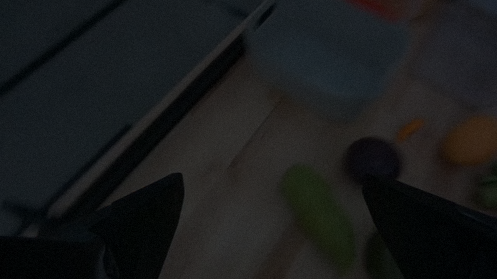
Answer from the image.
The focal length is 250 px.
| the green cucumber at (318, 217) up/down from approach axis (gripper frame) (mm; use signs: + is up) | -114 |
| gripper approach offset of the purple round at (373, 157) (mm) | 171 |
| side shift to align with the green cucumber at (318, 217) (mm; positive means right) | 63 |
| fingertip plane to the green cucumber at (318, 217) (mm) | 131 |
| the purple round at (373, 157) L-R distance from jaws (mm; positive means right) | 131 |
